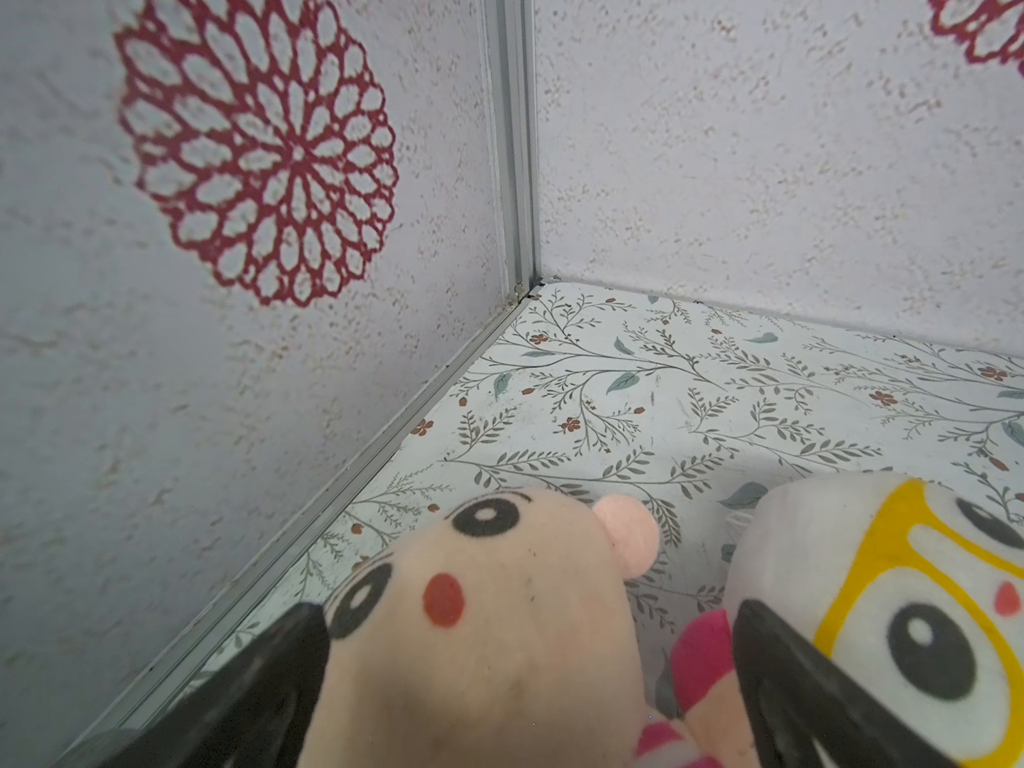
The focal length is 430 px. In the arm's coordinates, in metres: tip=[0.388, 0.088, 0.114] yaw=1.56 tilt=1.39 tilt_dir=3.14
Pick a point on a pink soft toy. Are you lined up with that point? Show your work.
Pink soft toy: pixel (486, 679)
Going straight down, the gripper lands at: (545, 661)
Gap right in the picture ≈ -0.014 m
Gap up in the picture ≈ -0.004 m
Picture right, in the arm's axes = (cos(yaw), sin(yaw)) = (cos(1.56), sin(1.56)) = (0.011, 1.000)
Picture up, in the arm's axes = (-sin(yaw), cos(yaw)) = (-1.000, 0.011)
Move = gap right * picture right + gap up * picture up = -0.014 * (0.011, 1.000) + (-0.004) * (-1.000, 0.011) = (0.004, -0.014) m
New position = tip + move = (0.388, 0.088) + (0.004, -0.014) = (0.392, 0.074) m
Distance to move = sqrt(0.004^2 + (-0.014)^2) = 0.015 m
Lined up (within 0.02 m)? 0.015 < 0.02, so yes
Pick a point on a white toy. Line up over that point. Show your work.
White toy: pixel (919, 632)
Going straight down, the gripper lands at: (545, 661)
Gap right in the picture ≈ 0.099 m
Gap up in the picture ≈ 0.006 m
Picture right, in the arm's axes = (cos(yaw), sin(yaw)) = (cos(1.56), sin(1.56)) = (0.011, 1.000)
Picture up, in the arm's axes = (-sin(yaw), cos(yaw)) = (-1.000, 0.011)
Move = gap right * picture right + gap up * picture up = 0.099 * (0.011, 1.000) + 0.006 * (-1.000, 0.011) = (-0.005, 0.099) m
New position = tip + move = (0.388, 0.088) + (-0.005, 0.099) = (0.383, 0.187) m
Distance to move = sqrt((-0.005)^2 + 0.099^2) = 0.099 m
Lined up before the move (within 0.02 m)? 0.099 >= 0.02, so no
